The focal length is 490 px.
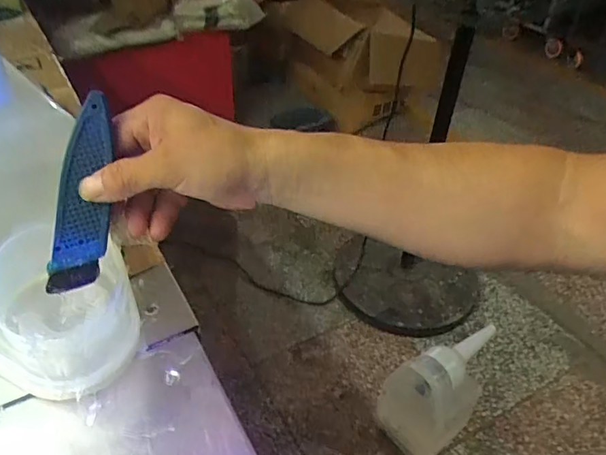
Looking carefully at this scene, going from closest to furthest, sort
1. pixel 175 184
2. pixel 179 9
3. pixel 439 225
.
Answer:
pixel 175 184 < pixel 439 225 < pixel 179 9

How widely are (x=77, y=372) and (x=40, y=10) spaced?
152.7 centimetres

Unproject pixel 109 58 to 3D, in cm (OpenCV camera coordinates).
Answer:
(-52.5, -45.6, 131.2)

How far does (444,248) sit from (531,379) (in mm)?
983

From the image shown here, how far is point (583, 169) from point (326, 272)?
97.1cm

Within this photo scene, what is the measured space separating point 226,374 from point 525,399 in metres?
0.708

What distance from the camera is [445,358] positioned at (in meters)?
0.943

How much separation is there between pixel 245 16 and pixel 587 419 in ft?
4.152

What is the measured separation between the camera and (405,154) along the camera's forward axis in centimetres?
34.3

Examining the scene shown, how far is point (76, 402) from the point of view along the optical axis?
35.9 cm

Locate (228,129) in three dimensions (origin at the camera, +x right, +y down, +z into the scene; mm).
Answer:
(-49, -64, 321)

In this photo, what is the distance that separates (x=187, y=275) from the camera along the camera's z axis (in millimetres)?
1357

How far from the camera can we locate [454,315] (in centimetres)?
122.0

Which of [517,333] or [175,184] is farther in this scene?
[517,333]

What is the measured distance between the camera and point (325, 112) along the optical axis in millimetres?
1658

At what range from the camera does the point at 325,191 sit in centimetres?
33.9

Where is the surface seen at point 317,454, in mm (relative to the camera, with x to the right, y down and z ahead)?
(30, 475, 1028)

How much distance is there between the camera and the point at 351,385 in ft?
3.735

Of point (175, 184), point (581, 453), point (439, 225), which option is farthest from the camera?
point (581, 453)

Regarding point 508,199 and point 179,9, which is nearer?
point 508,199

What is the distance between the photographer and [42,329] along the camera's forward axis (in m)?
0.358

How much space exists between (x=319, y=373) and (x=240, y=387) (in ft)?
0.686

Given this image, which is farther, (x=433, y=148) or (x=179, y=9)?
(x=179, y=9)
